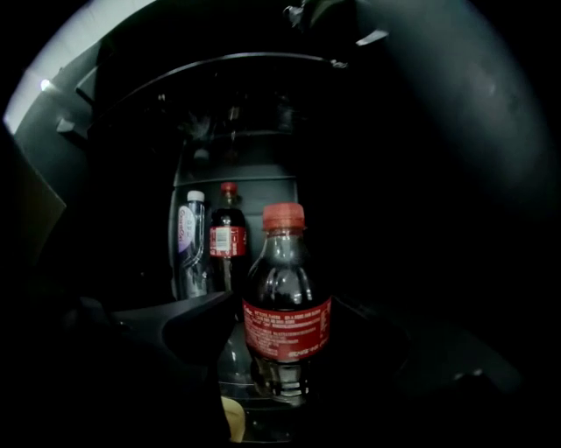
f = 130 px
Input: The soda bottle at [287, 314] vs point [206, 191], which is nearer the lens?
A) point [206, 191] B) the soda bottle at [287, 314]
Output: B)
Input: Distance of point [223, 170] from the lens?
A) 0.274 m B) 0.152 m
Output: A)
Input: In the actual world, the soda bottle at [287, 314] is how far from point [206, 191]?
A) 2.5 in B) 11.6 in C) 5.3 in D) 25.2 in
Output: B)
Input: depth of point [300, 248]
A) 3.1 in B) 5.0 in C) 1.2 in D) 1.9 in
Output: A)
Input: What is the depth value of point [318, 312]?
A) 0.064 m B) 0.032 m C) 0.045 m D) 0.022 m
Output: A)
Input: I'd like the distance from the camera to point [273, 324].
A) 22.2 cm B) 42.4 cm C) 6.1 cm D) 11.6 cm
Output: C)
